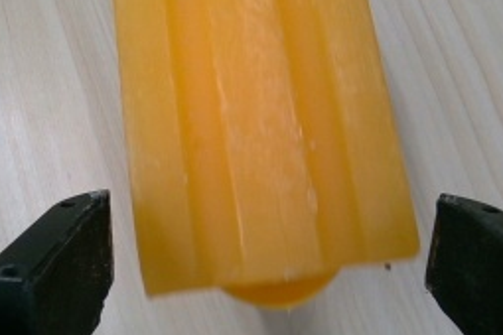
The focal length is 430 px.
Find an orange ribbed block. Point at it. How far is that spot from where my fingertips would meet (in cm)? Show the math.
Where the fingertips would meet: pixel (262, 207), depth ≈ 11.2 cm
Orange ribbed block: pixel (271, 188), depth ≈ 10.6 cm
Forward = object depth − fingertip depth = 10.6 − 11.2 = -0.6 cm
Right of the fingertips ≈ 0.2 cm
Down from the fingertips ≈ -0.5 cm
Straight-line distance = √(forward² + right² + down²) = √((-0.6)² + 0.2² + (-0.5)²) = 0.8 cm
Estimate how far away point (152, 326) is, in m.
0.184
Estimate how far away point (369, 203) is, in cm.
10.6
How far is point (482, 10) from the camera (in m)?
0.210
